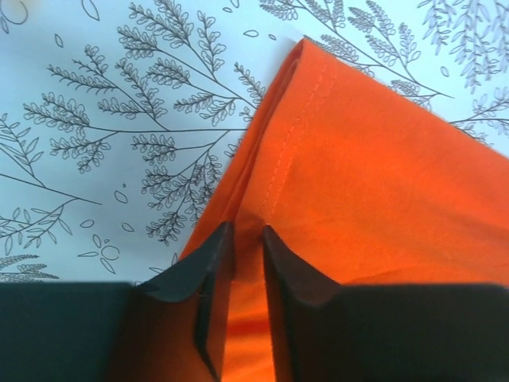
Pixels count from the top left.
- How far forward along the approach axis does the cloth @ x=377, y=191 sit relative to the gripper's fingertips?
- 0.014 metres in the pointing direction.
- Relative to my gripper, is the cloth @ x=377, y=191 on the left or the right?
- Looks like right.
